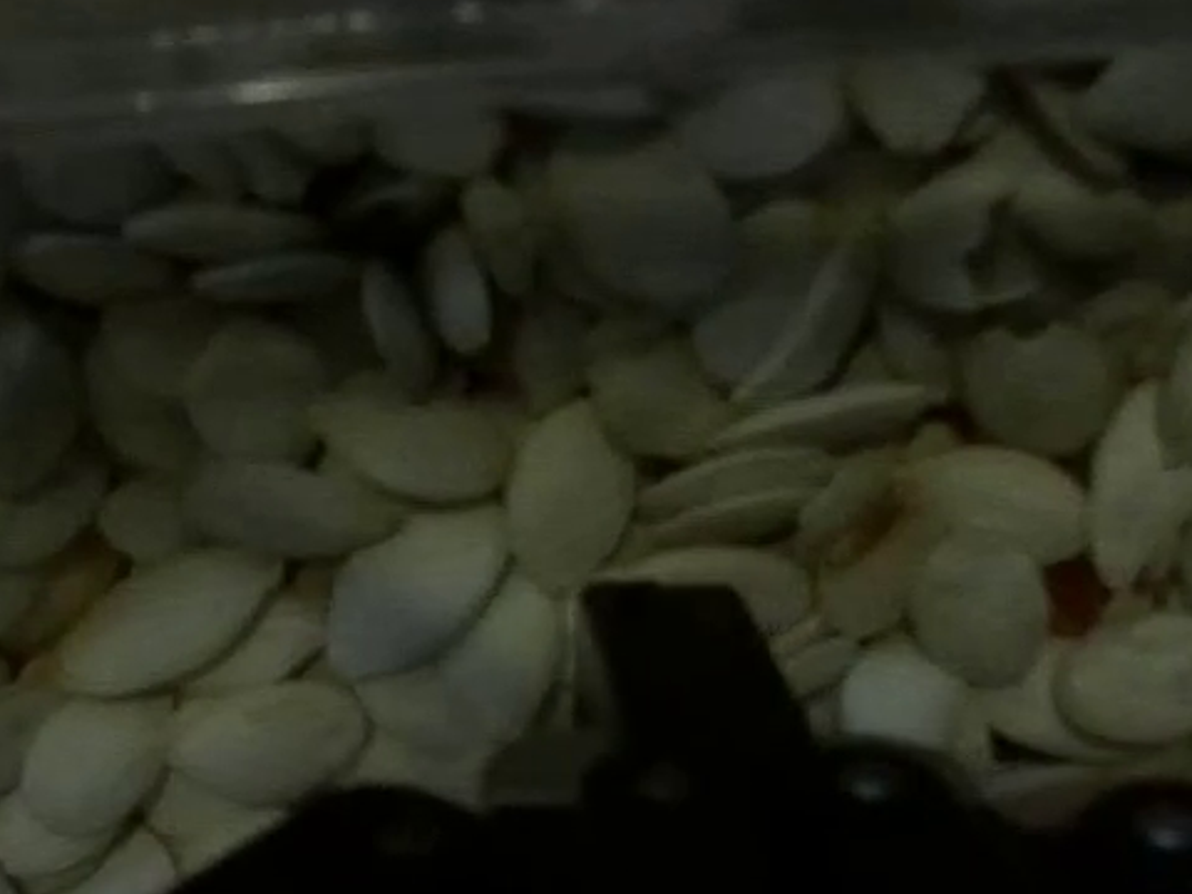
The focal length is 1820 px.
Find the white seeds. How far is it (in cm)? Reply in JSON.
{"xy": [420, 587], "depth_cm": 16.9}
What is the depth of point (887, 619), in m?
0.174
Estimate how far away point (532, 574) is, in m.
0.171
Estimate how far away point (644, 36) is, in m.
0.153
